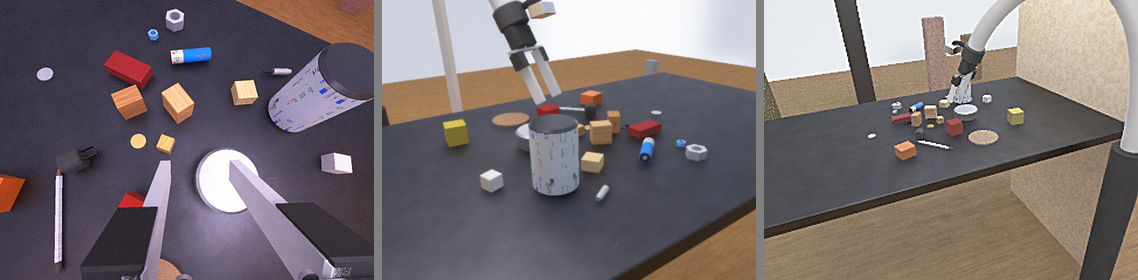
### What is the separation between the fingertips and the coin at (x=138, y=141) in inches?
5.0

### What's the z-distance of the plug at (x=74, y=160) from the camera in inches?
8.1

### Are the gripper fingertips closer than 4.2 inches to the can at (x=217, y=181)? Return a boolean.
True

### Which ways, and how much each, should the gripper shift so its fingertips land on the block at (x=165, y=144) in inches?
left by 1.6, up by 0.3, forward by 3.0

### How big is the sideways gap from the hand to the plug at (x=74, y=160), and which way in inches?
left by 6.1

